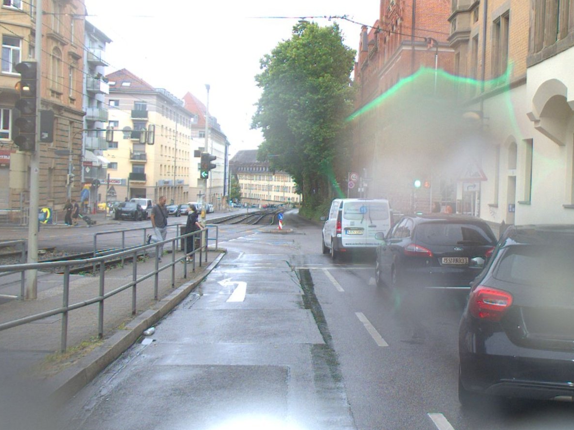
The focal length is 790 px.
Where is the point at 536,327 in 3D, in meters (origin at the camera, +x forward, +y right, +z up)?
(5.42, 1.76, -0.76)

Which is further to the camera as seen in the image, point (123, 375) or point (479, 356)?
point (123, 375)

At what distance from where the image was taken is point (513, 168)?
79.7 feet

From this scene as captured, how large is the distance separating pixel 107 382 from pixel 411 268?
242 inches

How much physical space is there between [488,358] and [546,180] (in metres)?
15.9

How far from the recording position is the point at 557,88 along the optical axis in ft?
56.5

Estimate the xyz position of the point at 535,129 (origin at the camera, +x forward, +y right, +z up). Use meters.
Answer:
(21.37, 6.92, 2.28)

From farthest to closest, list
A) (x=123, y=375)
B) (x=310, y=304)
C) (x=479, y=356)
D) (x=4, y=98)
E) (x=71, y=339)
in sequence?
(x=4, y=98) > (x=310, y=304) > (x=71, y=339) > (x=123, y=375) > (x=479, y=356)

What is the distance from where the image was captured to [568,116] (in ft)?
61.1

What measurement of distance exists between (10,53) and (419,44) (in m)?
25.6

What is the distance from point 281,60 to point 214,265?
6045cm

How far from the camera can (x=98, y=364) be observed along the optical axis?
7.36 meters

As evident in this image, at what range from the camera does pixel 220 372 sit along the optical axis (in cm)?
750

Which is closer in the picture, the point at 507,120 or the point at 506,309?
the point at 506,309

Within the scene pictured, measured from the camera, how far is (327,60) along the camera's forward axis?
255 feet

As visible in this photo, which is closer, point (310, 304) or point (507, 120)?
point (310, 304)

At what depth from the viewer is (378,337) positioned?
9358mm

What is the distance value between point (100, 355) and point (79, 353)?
556 millimetres

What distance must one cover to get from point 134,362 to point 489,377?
4024 millimetres

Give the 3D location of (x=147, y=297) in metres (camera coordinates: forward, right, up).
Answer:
(13.47, -2.34, -1.32)

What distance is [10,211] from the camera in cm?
4594

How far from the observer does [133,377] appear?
7297mm

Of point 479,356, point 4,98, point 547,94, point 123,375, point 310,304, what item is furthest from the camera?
point 4,98
